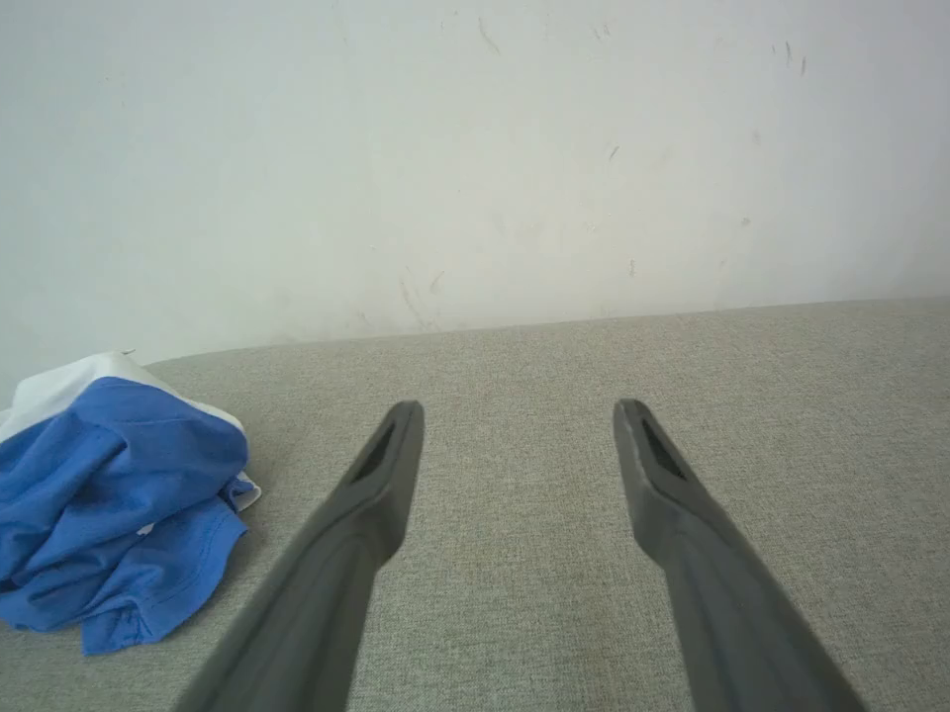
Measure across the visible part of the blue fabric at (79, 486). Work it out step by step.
Actual size: about 10.6 cm
Opposite edges: (79, 397), (79, 621)
Size in the image = 621 - 397 = 224 px
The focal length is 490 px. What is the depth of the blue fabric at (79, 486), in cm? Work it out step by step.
Distance = focal length * actual size / size in the image = 490 * 10.6 / 224 = 23.2 cm
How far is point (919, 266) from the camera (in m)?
0.61
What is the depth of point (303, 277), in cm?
55.9
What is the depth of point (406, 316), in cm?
60.0
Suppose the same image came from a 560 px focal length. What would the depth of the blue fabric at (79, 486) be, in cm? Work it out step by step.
Distance = focal length * actual size / size in the image = 560 * 10.6 / 224 = 26.5 cm
